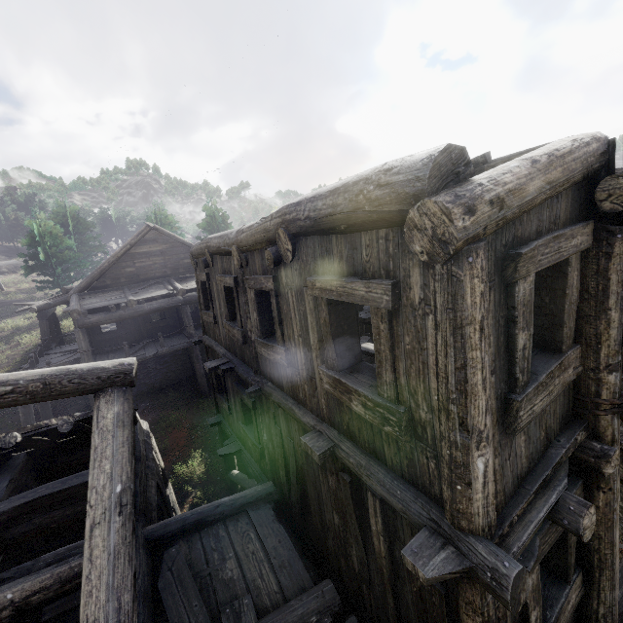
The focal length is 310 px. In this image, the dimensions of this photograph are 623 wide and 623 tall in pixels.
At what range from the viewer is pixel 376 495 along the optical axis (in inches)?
134

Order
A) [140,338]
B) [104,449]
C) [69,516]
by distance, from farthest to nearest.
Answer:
[140,338] → [69,516] → [104,449]

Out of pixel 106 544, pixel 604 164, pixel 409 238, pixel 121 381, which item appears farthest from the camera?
pixel 121 381

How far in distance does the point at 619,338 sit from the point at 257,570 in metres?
5.50

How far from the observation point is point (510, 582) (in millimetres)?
2154

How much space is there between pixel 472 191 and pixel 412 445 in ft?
7.13

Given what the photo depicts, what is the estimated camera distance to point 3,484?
6.53 metres

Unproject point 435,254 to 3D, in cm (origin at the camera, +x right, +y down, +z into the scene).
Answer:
(85, -39, 212)

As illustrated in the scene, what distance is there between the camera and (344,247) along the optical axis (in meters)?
3.11

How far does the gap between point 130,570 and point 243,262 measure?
4.38m

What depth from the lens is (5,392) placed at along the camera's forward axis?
13.1 feet

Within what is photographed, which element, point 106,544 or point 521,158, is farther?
point 106,544

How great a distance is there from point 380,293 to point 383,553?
301 centimetres

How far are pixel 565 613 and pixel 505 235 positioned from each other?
430cm

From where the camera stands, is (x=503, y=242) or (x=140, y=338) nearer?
(x=503, y=242)

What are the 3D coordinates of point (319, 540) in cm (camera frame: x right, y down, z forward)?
(14, 383, 520)

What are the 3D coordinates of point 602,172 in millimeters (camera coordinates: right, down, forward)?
(2747, -1312, 2945)

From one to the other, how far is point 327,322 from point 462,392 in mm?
1625

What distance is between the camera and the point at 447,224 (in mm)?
1984

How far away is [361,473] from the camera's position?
3449mm

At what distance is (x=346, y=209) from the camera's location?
2828mm

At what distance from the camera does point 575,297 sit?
300 cm

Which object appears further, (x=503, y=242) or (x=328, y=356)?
(x=328, y=356)
